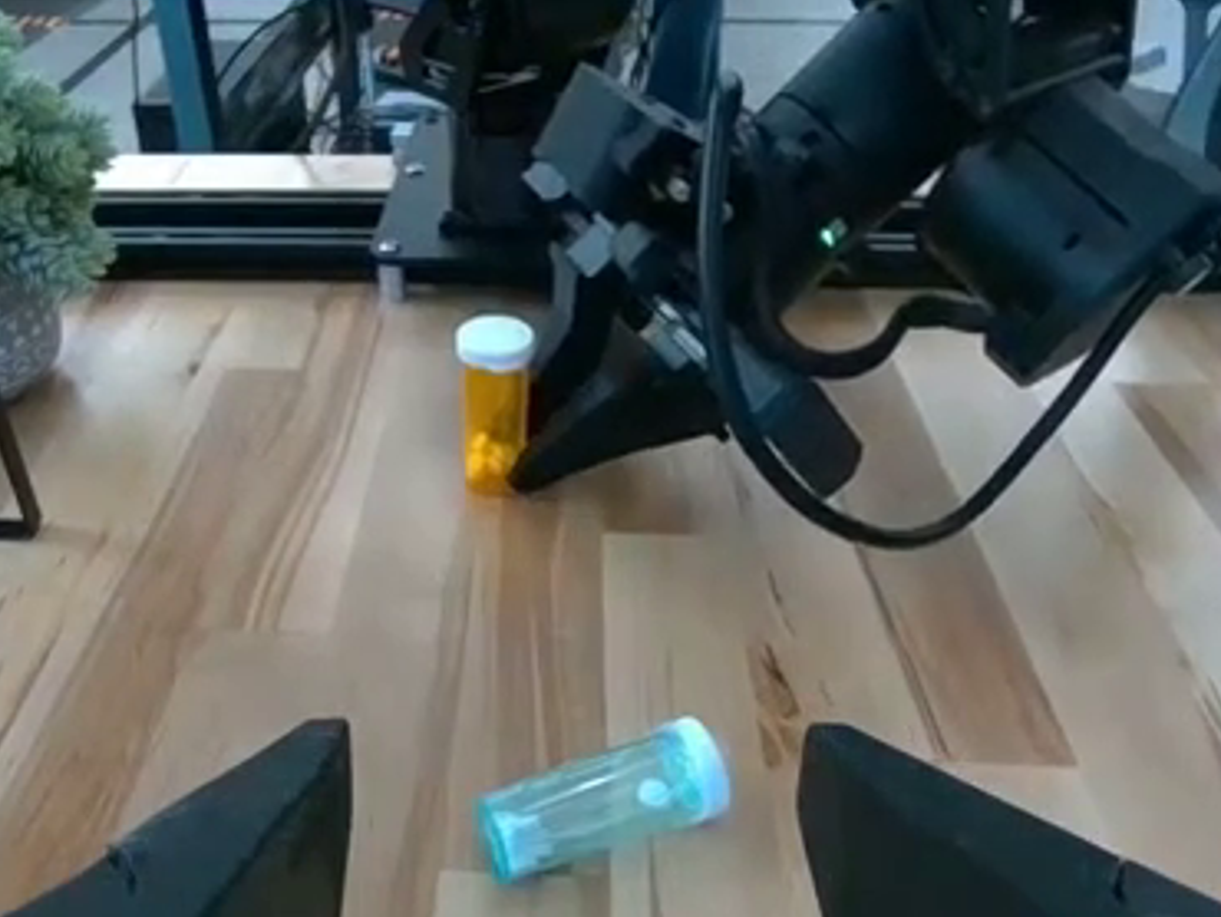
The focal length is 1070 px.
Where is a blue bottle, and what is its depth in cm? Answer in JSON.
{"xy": [648, 790], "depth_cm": 27.7}
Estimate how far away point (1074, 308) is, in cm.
28.8
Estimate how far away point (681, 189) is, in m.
0.329
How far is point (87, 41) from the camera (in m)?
3.671
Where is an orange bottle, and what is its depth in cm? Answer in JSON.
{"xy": [496, 338], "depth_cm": 37.3}
